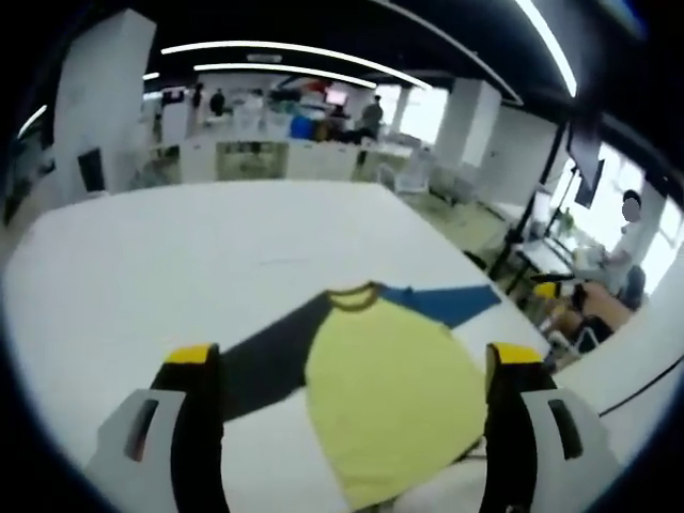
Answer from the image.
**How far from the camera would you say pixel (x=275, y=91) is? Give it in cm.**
Looks like 484.0 cm.

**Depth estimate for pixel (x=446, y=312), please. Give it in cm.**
The camera is 53.1 cm from pixel (x=446, y=312).

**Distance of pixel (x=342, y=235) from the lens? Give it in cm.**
Close to 73.6 cm.

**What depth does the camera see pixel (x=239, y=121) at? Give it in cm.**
Maybe 180.2 cm.

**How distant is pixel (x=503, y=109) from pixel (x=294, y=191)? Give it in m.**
The distance is about 5.279 m.

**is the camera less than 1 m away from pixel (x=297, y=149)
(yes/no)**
no

